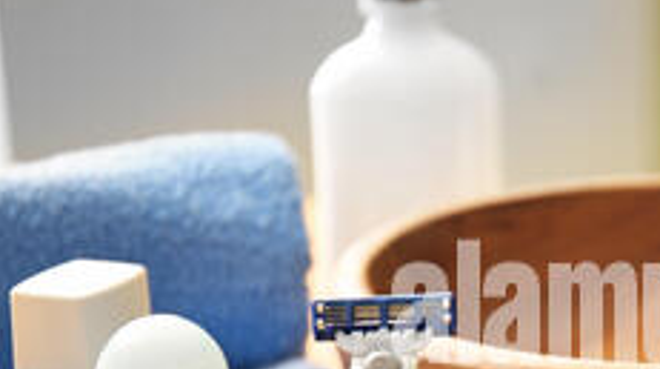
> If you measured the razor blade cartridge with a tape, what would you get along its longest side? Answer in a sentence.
A ruler laid along the razor blade cartridge would read about 41mm.
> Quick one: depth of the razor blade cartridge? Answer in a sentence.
From the viewpoint of this photo, the razor blade cartridge is 753mm away.
